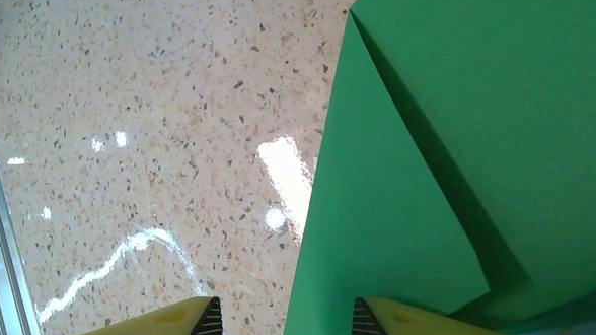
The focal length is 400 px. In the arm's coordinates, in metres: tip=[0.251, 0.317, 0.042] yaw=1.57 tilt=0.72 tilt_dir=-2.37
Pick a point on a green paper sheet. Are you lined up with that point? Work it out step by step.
Green paper sheet: pixel (384, 236)
Where the gripper would land if lowered vertically: (322, 297)
Error right in the image: about 0.019 m
Error up in the image: about 0.018 m
Image right, in the arm's axes = (cos(yaw), sin(yaw)) = (cos(1.57), sin(1.57)) = (0.001, 1.000)
Image up, in the arm's axes = (-sin(yaw), cos(yaw)) = (-1.000, 0.001)
Move = error right * image right + error up * image up = 0.019 * (0.001, 1.000) + 0.018 * (-1.000, 0.001) = (-0.018, 0.019) m
New position = tip + move = (0.251, 0.317) + (-0.018, 0.019) = (0.233, 0.336) m
Length of the move = sqrt((-0.018)^2 + 0.019^2) = 0.026 m
Lined up (within 0.02 m)? 0.026 >= 0.02, so no
